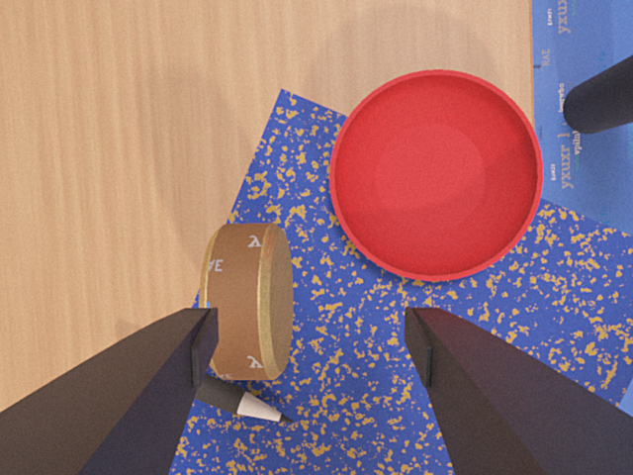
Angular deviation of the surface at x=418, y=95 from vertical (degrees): 49
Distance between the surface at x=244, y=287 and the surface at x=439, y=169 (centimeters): 14.0
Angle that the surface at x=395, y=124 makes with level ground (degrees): 26
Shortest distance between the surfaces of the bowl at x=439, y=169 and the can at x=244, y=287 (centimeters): 3.1
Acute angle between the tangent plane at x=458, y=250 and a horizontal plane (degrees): 37
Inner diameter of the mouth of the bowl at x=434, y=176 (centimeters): 10.9
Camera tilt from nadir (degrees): 7
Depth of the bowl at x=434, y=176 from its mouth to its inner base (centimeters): 2.6
